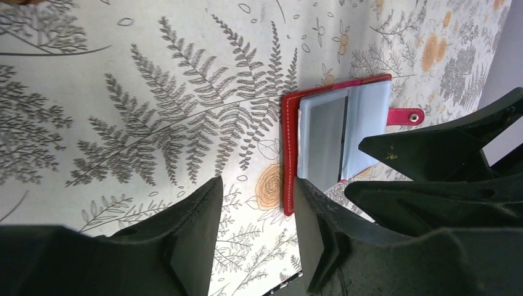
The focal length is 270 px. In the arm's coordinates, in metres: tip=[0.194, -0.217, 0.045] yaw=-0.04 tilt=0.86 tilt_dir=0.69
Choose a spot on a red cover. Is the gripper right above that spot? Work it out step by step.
Red cover: at (398, 115)
Going straight down, the gripper lands at: (223, 165)
Offset right in the image: about 0.218 m
Offset up in the image: about 0.006 m
Image right, in the arm's axes = (cos(yaw), sin(yaw)) = (cos(-0.04), sin(-0.04)) = (0.999, -0.040)
Image up, in the arm's axes = (-sin(yaw), cos(yaw)) = (0.040, 0.999)
Move = offset right * image right + offset up * image up = 0.218 * (0.999, -0.040) + 0.006 * (0.040, 0.999) = (0.218, -0.003) m
Goal = tip + move = (0.194, -0.217) + (0.218, -0.003) = (0.412, -0.220) m
Length of the move = sqrt(0.218^2 + (-0.003)^2) = 0.218 m
Lined up (within 0.02 m)? 0.218 >= 0.02, so no
